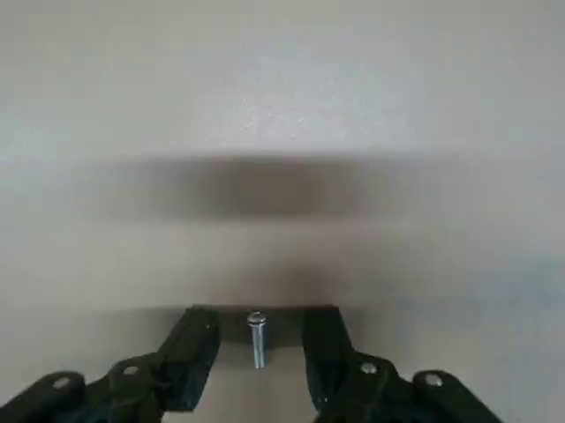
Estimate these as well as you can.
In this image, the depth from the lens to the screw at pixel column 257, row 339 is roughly 16.0 cm.
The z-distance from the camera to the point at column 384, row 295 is 16.1 cm.
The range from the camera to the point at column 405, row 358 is 16.5 cm.
